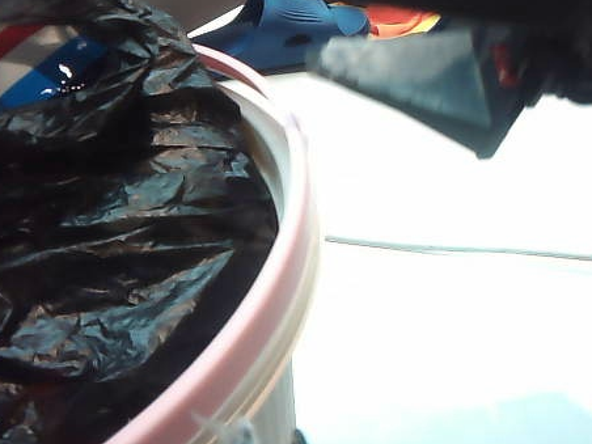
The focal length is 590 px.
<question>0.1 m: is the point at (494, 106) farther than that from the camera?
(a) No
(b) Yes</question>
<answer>(b) Yes</answer>
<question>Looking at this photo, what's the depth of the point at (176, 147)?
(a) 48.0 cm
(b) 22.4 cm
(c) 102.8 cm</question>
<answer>(b) 22.4 cm</answer>
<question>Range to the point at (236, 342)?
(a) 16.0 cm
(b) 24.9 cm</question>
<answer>(a) 16.0 cm</answer>
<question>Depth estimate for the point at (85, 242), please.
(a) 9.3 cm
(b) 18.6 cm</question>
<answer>(b) 18.6 cm</answer>
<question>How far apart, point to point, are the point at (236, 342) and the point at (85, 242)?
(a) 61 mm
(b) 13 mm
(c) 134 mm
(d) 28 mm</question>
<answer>(a) 61 mm</answer>
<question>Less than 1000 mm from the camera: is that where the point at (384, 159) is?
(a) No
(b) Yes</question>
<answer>(b) Yes</answer>
